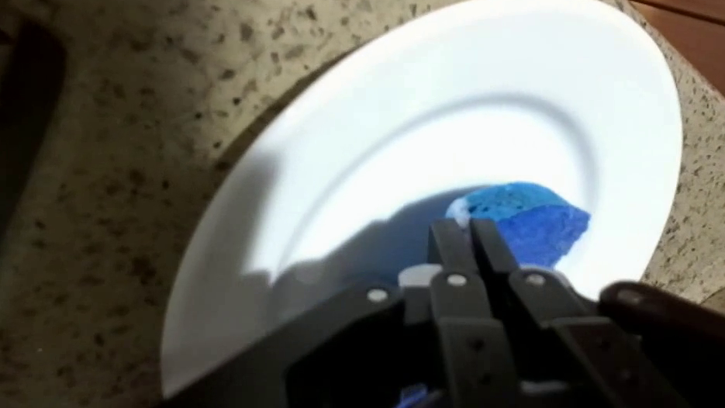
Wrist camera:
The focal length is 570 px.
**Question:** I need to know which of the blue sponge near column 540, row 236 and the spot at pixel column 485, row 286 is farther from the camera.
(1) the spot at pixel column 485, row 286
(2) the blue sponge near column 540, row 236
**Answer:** (2)

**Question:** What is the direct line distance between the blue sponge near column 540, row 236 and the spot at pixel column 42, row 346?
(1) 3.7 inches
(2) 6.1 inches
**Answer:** (2)

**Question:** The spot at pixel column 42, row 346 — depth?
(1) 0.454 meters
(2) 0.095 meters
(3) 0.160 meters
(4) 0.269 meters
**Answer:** (3)

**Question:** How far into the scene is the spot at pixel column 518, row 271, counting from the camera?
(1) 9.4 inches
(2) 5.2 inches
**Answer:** (2)

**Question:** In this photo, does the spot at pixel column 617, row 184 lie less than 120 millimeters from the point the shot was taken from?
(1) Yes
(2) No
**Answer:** (2)

